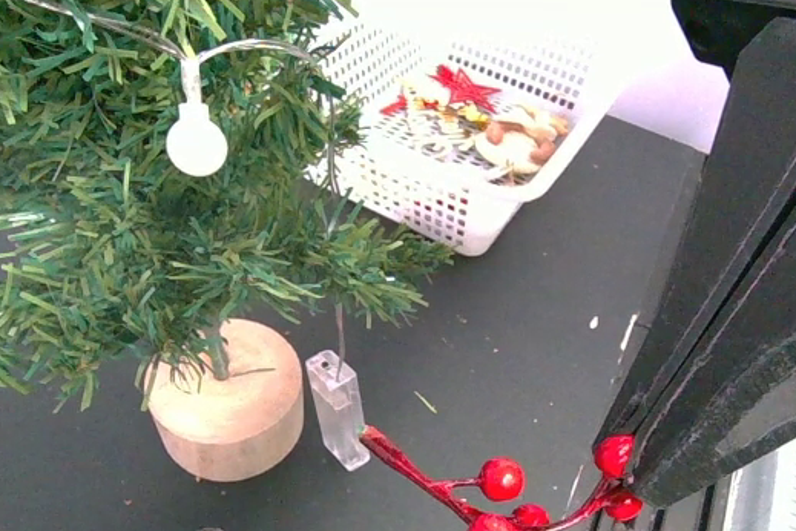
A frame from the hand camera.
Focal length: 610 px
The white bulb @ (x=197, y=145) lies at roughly 0.158 m from the camera.
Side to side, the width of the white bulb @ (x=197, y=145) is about 0.015 m.
